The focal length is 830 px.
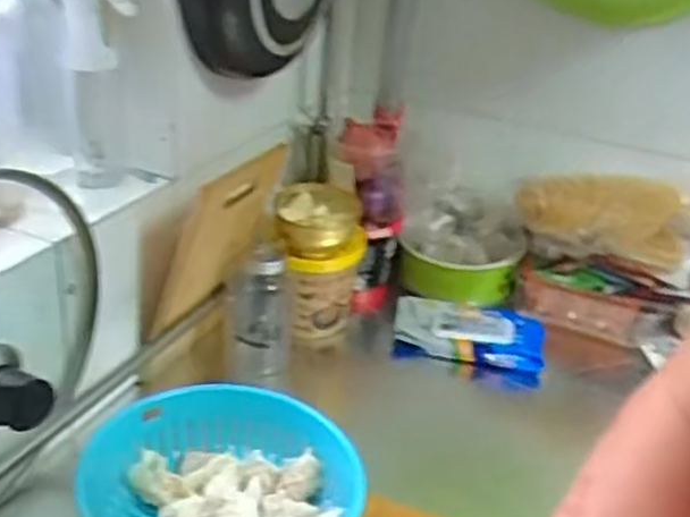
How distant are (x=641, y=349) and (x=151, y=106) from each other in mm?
673

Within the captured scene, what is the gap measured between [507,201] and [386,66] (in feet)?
0.880

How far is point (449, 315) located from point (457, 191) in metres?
0.161

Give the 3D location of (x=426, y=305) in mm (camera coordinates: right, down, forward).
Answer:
(104, 60, 1070)

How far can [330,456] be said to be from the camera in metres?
0.708

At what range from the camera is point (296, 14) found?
2.929ft

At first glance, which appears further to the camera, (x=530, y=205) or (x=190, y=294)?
(x=530, y=205)

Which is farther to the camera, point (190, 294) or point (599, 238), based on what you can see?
point (599, 238)

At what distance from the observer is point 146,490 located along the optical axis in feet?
2.230

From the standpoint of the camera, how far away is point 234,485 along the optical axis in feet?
2.249

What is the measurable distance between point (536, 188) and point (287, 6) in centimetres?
38.9

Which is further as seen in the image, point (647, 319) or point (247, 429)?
point (647, 319)

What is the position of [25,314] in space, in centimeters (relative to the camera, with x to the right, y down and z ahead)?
(-28.9, 5.1, 74.4)

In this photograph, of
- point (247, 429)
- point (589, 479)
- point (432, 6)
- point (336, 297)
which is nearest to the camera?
point (589, 479)

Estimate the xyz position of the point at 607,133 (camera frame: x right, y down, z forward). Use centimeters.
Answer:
(32.8, -15.7, 104.8)

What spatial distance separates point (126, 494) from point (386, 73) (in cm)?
73.5

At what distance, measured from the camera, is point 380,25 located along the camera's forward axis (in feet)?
3.669

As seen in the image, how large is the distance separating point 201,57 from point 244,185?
13.3 centimetres

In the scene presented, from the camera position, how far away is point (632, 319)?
105.1 cm

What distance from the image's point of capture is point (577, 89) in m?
1.008

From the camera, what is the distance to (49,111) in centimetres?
75.3

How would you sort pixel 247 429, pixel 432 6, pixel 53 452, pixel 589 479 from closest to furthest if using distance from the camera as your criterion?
pixel 589 479 → pixel 247 429 → pixel 53 452 → pixel 432 6

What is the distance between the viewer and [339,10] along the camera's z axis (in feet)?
3.256
